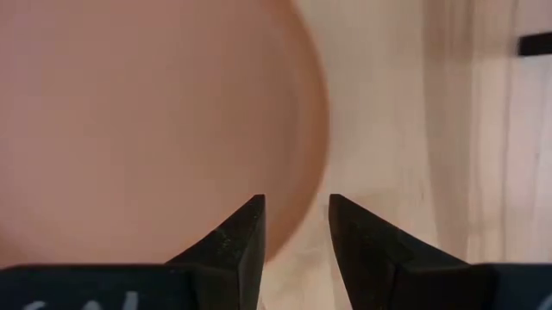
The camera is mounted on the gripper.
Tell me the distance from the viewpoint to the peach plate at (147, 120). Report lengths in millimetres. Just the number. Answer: 146
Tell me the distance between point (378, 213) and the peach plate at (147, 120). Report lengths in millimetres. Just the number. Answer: 153
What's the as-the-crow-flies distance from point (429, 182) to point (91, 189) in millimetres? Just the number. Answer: 207
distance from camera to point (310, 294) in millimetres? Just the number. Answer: 199
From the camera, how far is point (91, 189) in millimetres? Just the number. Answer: 152
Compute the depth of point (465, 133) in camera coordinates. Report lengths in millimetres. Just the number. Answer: 180
